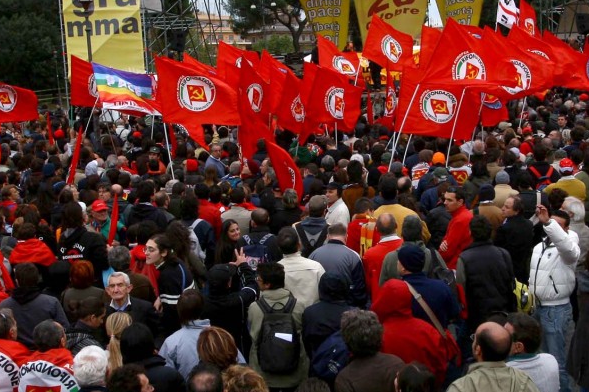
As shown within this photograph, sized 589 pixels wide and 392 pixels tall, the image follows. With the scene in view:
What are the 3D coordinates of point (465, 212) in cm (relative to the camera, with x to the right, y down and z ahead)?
(141, 14, 698)

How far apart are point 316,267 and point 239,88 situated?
205 inches

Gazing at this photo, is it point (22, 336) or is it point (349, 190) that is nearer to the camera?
point (22, 336)

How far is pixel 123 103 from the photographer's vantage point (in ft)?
42.7

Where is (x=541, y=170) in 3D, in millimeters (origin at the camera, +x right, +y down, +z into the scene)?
(2714, -280, 9240)

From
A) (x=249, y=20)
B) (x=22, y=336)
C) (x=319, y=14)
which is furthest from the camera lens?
(x=249, y=20)

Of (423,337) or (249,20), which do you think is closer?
(423,337)

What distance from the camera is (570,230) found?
6.55 m

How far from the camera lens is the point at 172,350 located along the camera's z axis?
508 cm

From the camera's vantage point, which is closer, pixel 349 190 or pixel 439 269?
pixel 439 269

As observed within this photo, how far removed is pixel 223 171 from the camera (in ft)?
37.1

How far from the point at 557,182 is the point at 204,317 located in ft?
13.7

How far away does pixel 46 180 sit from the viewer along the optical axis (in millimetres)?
10997

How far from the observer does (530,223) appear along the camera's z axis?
282 inches

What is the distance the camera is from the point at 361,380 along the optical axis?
171 inches

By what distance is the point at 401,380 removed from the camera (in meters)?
3.80

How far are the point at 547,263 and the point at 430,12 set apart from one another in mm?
17154

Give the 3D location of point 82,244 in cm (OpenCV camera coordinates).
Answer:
(-173, 40, 712)

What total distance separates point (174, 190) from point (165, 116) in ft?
6.53

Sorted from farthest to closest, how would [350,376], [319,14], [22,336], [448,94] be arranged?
1. [319,14]
2. [448,94]
3. [22,336]
4. [350,376]

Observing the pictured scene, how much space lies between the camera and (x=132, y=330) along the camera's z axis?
452cm

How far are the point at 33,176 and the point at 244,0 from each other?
178ft

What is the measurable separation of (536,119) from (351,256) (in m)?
10.9
